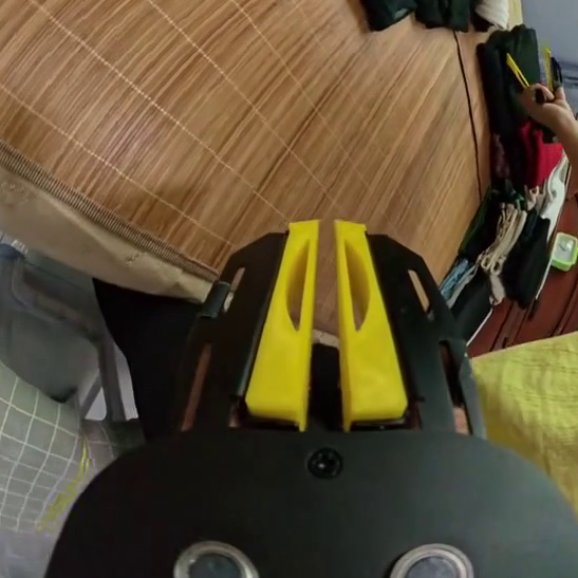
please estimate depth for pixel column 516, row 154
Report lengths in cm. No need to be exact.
76 centimeters
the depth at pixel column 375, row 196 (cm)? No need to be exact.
46 centimeters
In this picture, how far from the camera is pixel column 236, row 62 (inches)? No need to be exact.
9 inches
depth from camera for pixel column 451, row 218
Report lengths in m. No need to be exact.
0.77 meters
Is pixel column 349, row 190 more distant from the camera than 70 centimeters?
No
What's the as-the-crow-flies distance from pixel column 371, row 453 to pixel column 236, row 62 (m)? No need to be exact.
0.30 meters
